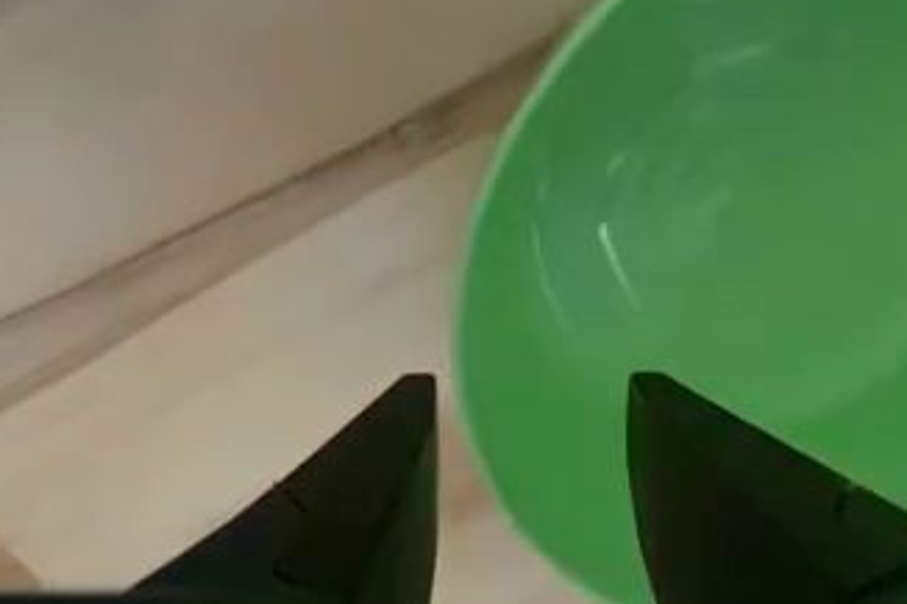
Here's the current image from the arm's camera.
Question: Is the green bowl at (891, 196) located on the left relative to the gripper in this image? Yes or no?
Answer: No.

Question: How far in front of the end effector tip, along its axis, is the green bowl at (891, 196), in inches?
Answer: 2.3

